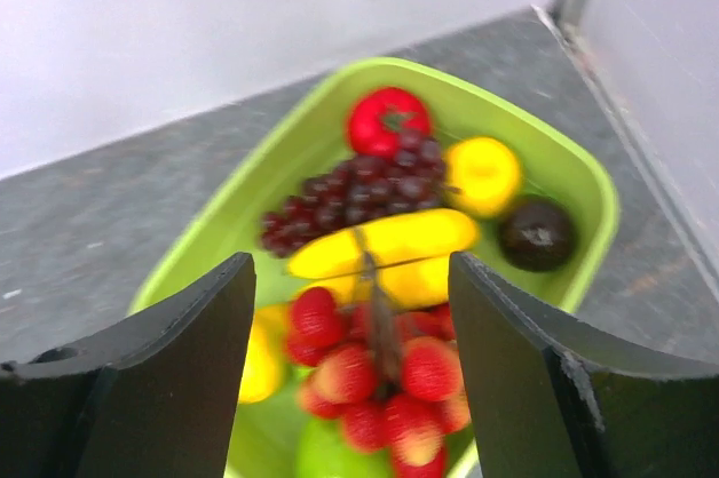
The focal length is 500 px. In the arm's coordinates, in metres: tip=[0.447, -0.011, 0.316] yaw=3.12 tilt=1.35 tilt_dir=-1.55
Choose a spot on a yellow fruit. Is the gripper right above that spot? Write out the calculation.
Yellow fruit: at (484, 172)
Going straight down, the gripper lands at: (400, 356)
Gap right in the image ≈ 0.073 m
Gap up in the image ≈ 0.163 m
Image right, in the arm's axes = (cos(yaw), sin(yaw)) = (cos(3.12), sin(3.12)) = (-1.000, 0.022)
Image up, in the arm's axes = (-sin(yaw), cos(yaw)) = (-0.022, -1.000)
Move = gap right · image right + gap up · image up = 0.073 · (-1.000, 0.022) + 0.163 · (-0.022, -1.000) = (-0.077, -0.161) m
New position = tip + move = (0.447, -0.011) + (-0.077, -0.161) = (0.370, -0.172) m
Distance to move = √((-0.077)² + (-0.161)²) = 0.178 m
Lined up (within 0.02 m)? 0.178 ≥ 0.02, so no
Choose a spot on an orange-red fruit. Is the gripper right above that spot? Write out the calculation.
Orange-red fruit: at (431, 360)
Going straight down, the gripper lands at: (400, 356)
Gap right in the image ≈ 0.019 m
Gap up in the image ≈ -0.004 m
Image right, in the arm's axes = (cos(yaw), sin(yaw)) = (cos(3.12), sin(3.12)) = (-1.000, 0.022)
Image up, in the arm's axes = (-sin(yaw), cos(yaw)) = (-0.022, -1.000)
Move = gap right · image right + gap up · image up = 0.019 · (-1.000, 0.022) + (-0.004) · (-0.022, -1.000) = (-0.019, 0.004) m
New position = tip + move = (0.447, -0.011) + (-0.019, 0.004) = (0.428, -0.007) m
Distance to move = √((-0.019)² + 0.004²) = 0.019 m
Lined up (within 0.02 m)? 0.019 < 0.02, so yes
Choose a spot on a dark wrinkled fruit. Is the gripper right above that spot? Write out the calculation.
Dark wrinkled fruit: at (535, 231)
Going straight down, the gripper lands at: (400, 356)
Gap right in the image ≈ 0.106 m
Gap up in the image ≈ 0.105 m
Image right, in the arm's axes = (cos(yaw), sin(yaw)) = (cos(3.12), sin(3.12)) = (-1.000, 0.022)
Image up, in the arm's axes = (-sin(yaw), cos(yaw)) = (-0.022, -1.000)
Move = gap right · image right + gap up · image up = 0.106 · (-1.000, 0.022) + 0.105 · (-0.022, -1.000) = (-0.108, -0.103) m
New position = tip + move = (0.447, -0.011) + (-0.108, -0.103) = (0.339, -0.114) m
Distance to move = √((-0.108)² + (-0.103)²) = 0.149 m
Lined up (within 0.02 m)? 0.149 ≥ 0.02, so no
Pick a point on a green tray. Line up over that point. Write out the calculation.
Green tray: at (302, 146)
Going straight down, the gripper lands at: (400, 356)
Gap right in the image ≈ -0.092 m
Gap up in the image ≈ 0.209 m
Image right, in the arm's axes = (cos(yaw), sin(yaw)) = (cos(3.12), sin(3.12)) = (-1.000, 0.022)
Image up, in the arm's axes = (-sin(yaw), cos(yaw)) = (-0.022, -1.000)
Move = gap right · image right + gap up · image up = -0.092 · (-1.000, 0.022) + 0.209 · (-0.022, -1.000) = (0.087, -0.211) m
New position = tip + move = (0.447, -0.011) + (0.087, -0.211) = (0.534, -0.222) m
Distance to move = √(0.087² + (-0.211)²) = 0.228 m
Lined up before moving (within 0.02 m)? 0.228 ≥ 0.02, so no
